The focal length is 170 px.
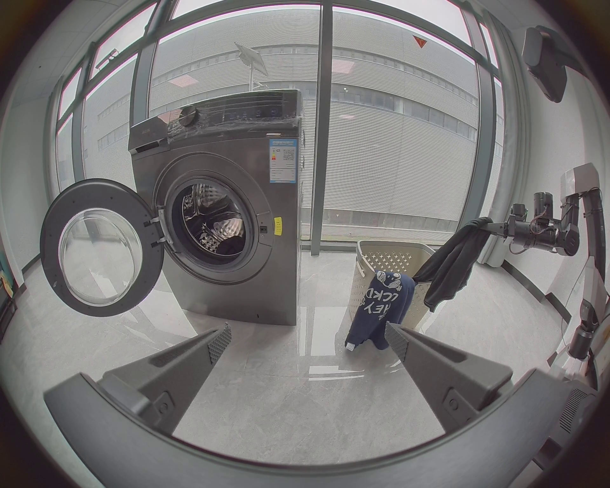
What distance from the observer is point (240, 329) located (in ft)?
2.14

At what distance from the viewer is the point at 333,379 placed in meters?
0.48

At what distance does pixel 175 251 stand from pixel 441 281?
2.880ft

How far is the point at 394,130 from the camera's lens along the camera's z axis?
0.96m

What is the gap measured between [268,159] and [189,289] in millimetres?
614

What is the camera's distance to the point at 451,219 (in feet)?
4.16

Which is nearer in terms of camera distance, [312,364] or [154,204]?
[154,204]

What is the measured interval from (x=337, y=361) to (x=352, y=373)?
0.07m

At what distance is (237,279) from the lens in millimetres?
563

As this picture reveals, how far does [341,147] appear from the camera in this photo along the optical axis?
1.03 meters

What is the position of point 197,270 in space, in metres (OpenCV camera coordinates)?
(-0.407, 0.101, 0.558)

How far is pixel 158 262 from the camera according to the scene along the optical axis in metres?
0.47

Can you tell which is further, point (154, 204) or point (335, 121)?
point (335, 121)

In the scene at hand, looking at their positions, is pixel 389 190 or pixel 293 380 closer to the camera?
pixel 293 380

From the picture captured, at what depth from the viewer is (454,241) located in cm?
34.8

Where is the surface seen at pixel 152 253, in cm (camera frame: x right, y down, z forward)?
(-52.7, 3.4, 44.2)

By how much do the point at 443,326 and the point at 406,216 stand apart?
0.93 metres

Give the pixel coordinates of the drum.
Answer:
(219, 228)
